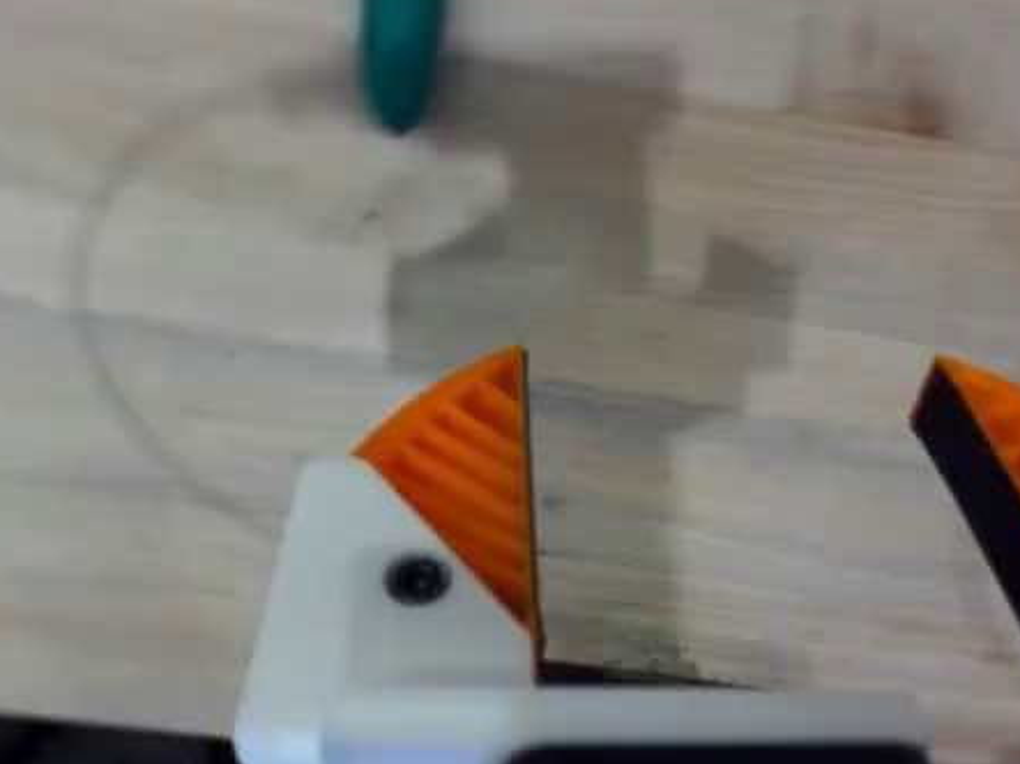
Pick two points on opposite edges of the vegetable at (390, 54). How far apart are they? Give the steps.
Real size: about 3.3 cm
Opposite edges: (357, 53), (437, 57)
Apparent size = sqrt((437 - 357)^2 + (57 - 53)^2) = 80 px
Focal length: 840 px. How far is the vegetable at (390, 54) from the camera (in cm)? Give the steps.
Depth = focal length * real size / apparent size = 840 * 3.3 / 80 = 34.6 cm
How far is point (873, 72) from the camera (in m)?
0.39
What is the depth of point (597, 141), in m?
0.38
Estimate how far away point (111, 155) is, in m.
0.37
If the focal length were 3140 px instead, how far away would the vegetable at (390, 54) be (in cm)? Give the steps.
Depth = focal length * real size / apparent size = 3140 * 3.3 / 80 = 129.5 cm
